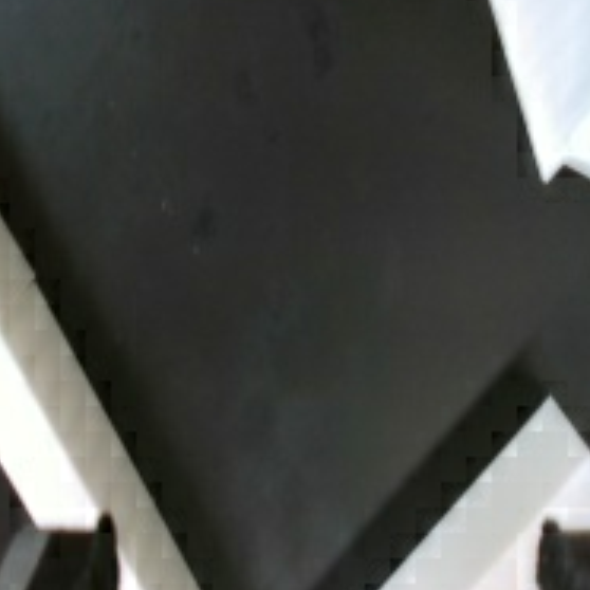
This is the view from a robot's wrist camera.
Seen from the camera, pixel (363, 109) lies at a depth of 19 centimetres.
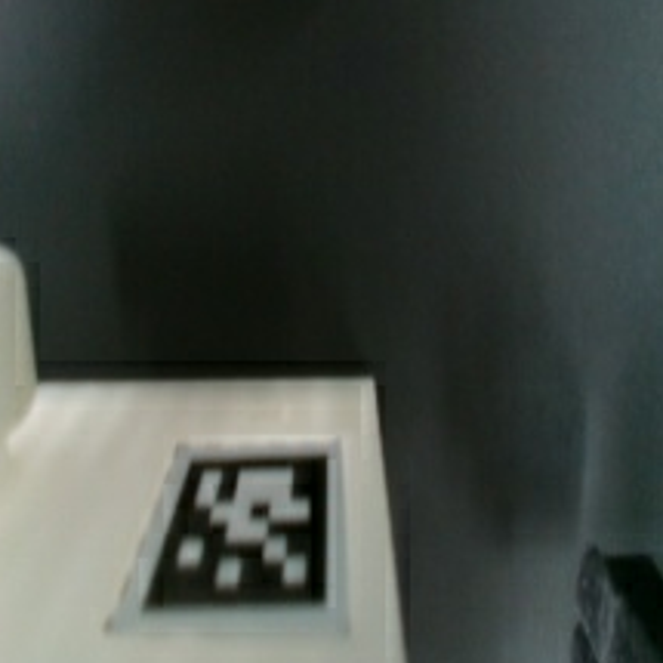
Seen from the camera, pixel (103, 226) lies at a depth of 8 centimetres.
